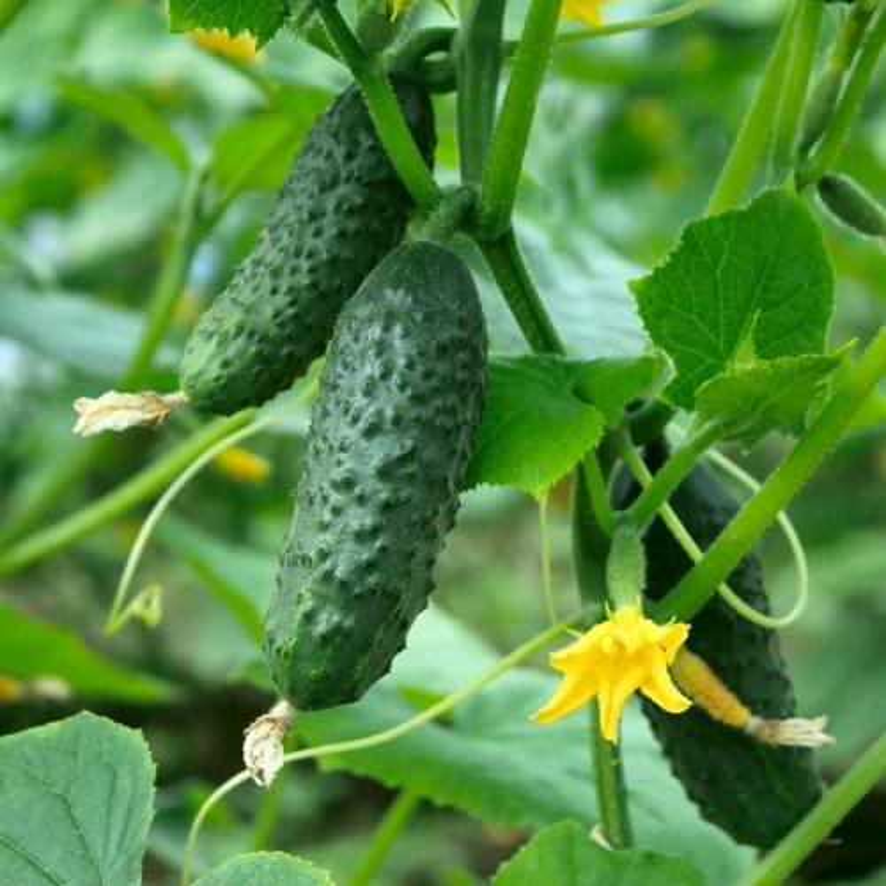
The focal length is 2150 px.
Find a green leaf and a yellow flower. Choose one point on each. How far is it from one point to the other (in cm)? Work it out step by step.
Green leaf: pixel (739, 291), depth ≈ 47.5 cm
Yellow flower: pixel (617, 668), depth ≈ 45.8 cm
Difference in the image plane ≈ 8.7 cm
Depth difference = 47.5 - 45.8 = 1.7 cm
Straight-line distance = √(difference in the image plane² + depth difference²) = √(8.7² + 1.7²) = 8.9 cm
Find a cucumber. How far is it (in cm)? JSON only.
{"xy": [378, 475], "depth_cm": 45.7}
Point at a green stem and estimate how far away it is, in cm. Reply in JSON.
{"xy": [383, 108], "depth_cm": 47.7}
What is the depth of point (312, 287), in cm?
49.8
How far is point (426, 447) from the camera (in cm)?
45.8
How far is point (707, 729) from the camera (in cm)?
54.3
